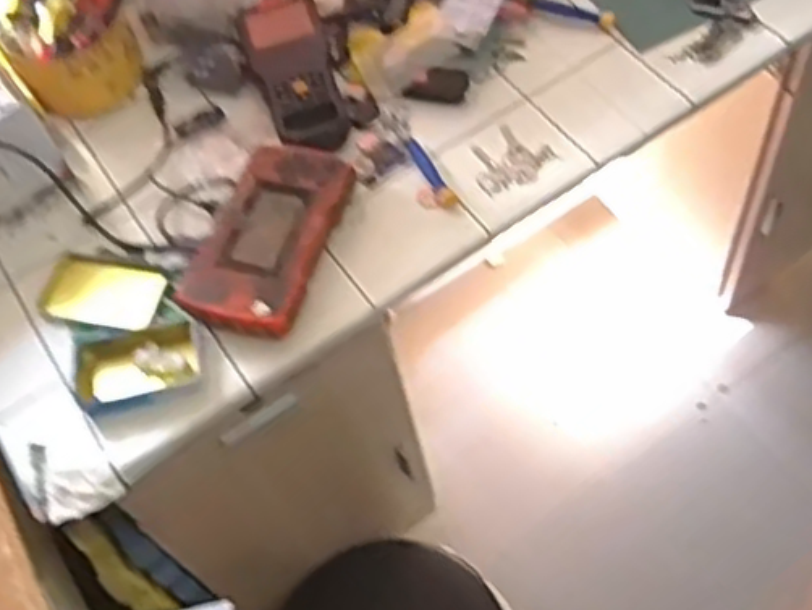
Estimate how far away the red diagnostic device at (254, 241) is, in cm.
81.4
